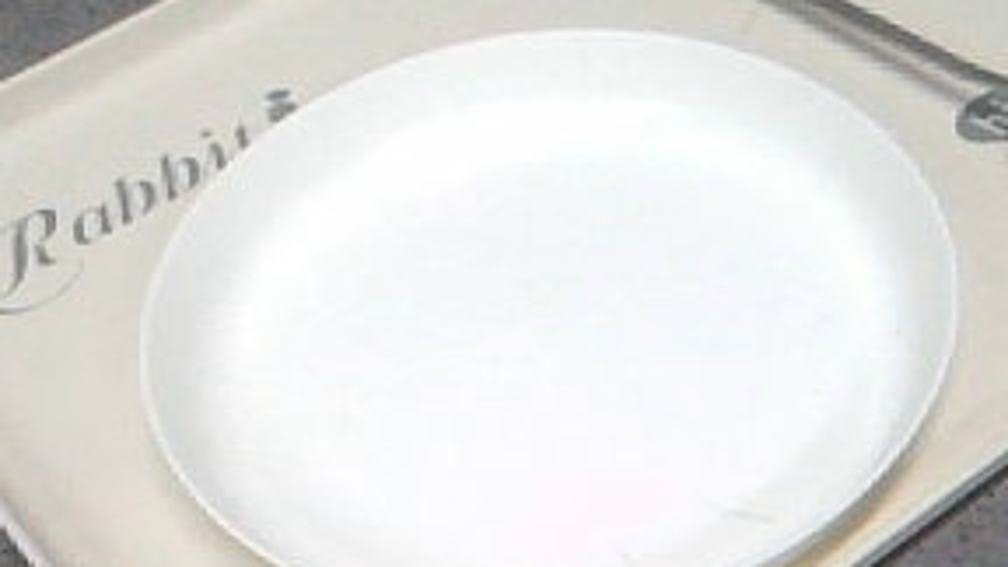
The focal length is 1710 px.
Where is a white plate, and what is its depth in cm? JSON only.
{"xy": [544, 323], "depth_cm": 40.1}
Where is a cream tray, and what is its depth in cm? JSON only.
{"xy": [99, 299], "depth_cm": 42.4}
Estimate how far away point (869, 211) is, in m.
0.401
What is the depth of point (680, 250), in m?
0.411
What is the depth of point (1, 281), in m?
0.430
